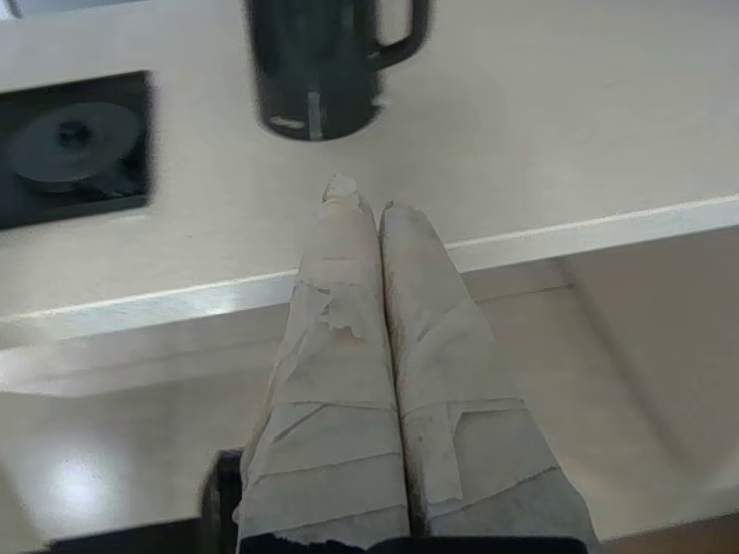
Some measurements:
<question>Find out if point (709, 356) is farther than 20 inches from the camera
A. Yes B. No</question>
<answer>A</answer>
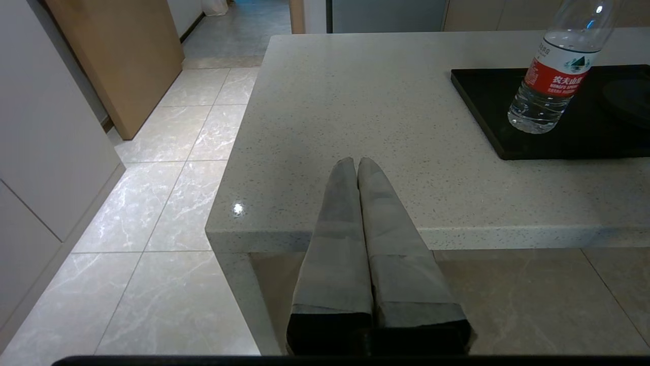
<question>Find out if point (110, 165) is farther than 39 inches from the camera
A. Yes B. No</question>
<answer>A</answer>
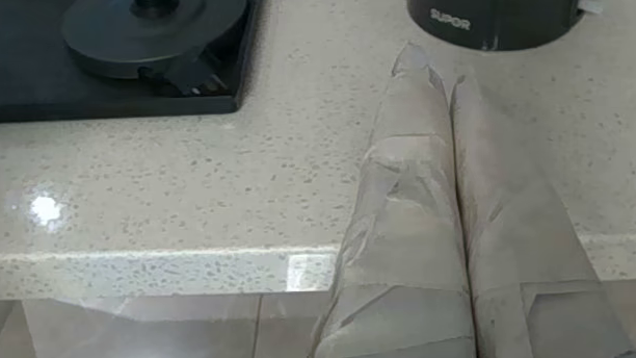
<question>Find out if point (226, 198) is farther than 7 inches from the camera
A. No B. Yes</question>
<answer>B</answer>
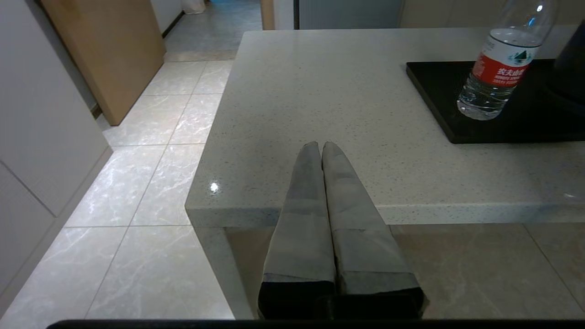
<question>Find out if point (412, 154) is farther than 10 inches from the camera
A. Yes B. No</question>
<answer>A</answer>
